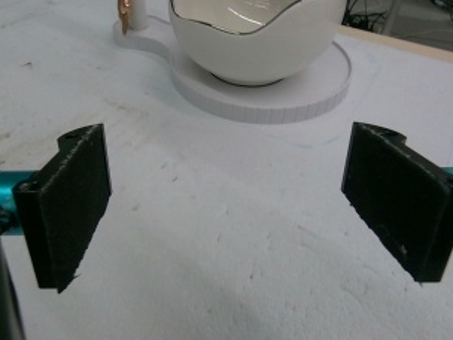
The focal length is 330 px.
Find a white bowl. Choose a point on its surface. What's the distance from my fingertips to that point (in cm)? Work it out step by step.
Where the fingertips would meet: at (226, 179), depth ≈ 11.2 cm
White bowl: at (271, 30), depth ≈ 20.7 cm
Ahead = object depth - fingertip depth = 20.7 - 11.2 = 9.5 cm
Right of the fingertips ≈ 3.7 cm
Down from the fingertips ≈ -9.0 cm
Total distance = √(ahead² + right² + down²) = √(9.5² + 3.7² + (-9.0)²) = 13.6 cm
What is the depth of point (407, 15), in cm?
189.7
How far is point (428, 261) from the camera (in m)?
0.077
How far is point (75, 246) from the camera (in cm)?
8.5
